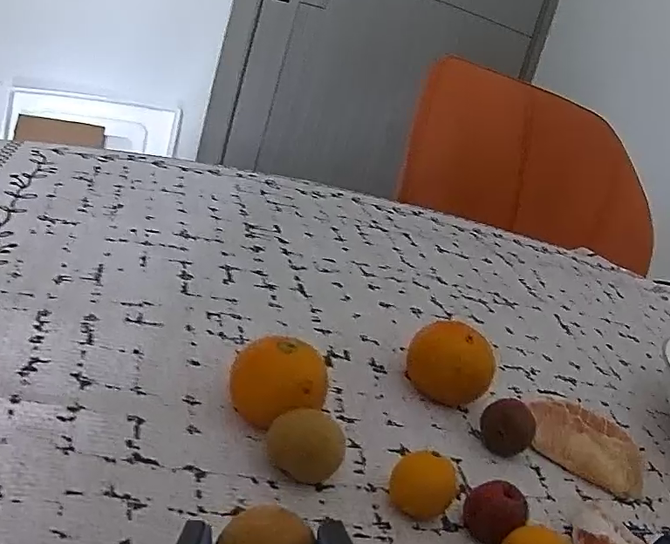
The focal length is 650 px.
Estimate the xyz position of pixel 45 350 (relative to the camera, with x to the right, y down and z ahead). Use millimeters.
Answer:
(-114, 29, 238)

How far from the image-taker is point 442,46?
5.756ft

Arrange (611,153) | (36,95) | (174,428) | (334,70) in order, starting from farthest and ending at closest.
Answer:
(334,70)
(36,95)
(611,153)
(174,428)

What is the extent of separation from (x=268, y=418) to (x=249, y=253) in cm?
17.2

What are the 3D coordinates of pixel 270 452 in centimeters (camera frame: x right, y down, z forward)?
(-2.2, 6.2, 21.7)

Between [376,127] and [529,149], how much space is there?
0.921m

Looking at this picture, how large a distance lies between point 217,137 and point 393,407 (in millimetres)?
1535

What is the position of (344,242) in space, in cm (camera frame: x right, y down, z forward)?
(0.6, -2.0, 45.0)

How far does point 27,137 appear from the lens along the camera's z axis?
5.070 feet

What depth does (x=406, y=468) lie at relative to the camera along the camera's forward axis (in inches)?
8.71

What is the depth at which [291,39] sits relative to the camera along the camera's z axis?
5.436 feet

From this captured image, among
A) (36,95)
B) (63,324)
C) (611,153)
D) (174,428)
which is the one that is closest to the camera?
(174,428)

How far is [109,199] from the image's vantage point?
1.354ft

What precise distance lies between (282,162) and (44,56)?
71.4 centimetres

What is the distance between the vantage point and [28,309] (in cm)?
26.0

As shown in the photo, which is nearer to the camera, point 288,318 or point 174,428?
point 174,428

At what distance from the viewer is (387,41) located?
1715mm

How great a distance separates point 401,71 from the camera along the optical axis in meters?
1.759

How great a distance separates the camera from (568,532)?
24.1 centimetres

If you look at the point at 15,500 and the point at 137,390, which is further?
the point at 137,390

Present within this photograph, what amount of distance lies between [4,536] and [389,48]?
68.29 inches

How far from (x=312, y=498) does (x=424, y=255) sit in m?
0.287

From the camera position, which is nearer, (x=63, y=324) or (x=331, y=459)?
(x=331, y=459)
